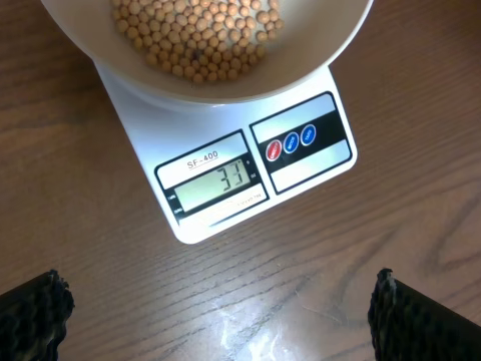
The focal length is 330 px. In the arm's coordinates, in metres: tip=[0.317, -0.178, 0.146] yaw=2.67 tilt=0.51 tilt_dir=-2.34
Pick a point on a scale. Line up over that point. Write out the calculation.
Scale: at (232, 156)
Spot straight below the gripper: (190, 233)
Gap right in the image ≈ 0.030 m
Gap up in the image ≈ 0.054 m
Image right, in the arm's axes = (cos(yaw), sin(yaw)) = (cos(2.67), sin(2.67)) = (-0.891, 0.454)
Image up, in the arm's axes = (-sin(yaw), cos(yaw)) = (-0.454, -0.891)
Move = gap right × image right + gap up × image up = 0.030 × (-0.891, 0.454) + 0.054 × (-0.454, -0.891) = (-0.051, -0.034) m
New position = tip + move = (0.317, -0.178) + (-0.051, -0.034) = (0.266, -0.212) m
Length of the move = √((-0.051)² + (-0.034)²) = 0.061 m
Lined up before moving (within 0.02 m)? 0.061 ≥ 0.02, so no
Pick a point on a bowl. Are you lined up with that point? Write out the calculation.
Bowl: at (324, 21)
Spot straight below the gripper: (190, 233)
Gap right in the image ≈ 0.068 m
Gap up in the image ≈ 0.126 m
Image right, in the arm's axes = (cos(yaw), sin(yaw)) = (cos(2.67), sin(2.67)) = (-0.891, 0.454)
Image up, in the arm's axes = (-sin(yaw), cos(yaw)) = (-0.454, -0.891)
Move = gap right × image right + gap up × image up = 0.068 × (-0.891, 0.454) + 0.126 × (-0.454, -0.891) = (-0.118, -0.081) m
New position = tip + move = (0.317, -0.178) + (-0.118, -0.081) = (0.199, -0.259) m
Length of the move = √((-0.118)² + (-0.081)²) = 0.143 m
Lined up (within 0.02 m)? 0.143 ≥ 0.02, so no
